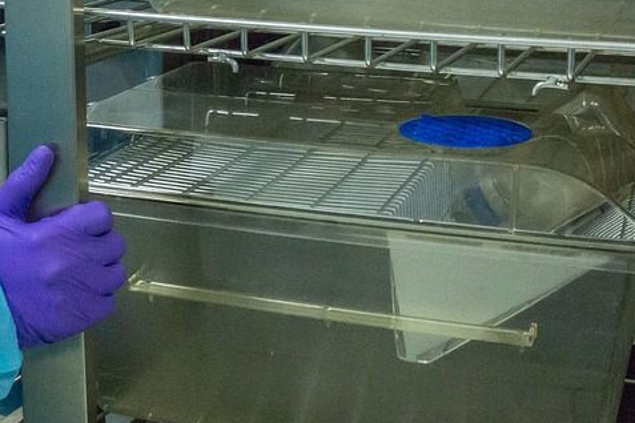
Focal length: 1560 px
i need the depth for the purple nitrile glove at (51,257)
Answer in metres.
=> 1.092 metres from the camera.
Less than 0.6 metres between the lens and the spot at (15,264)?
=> no
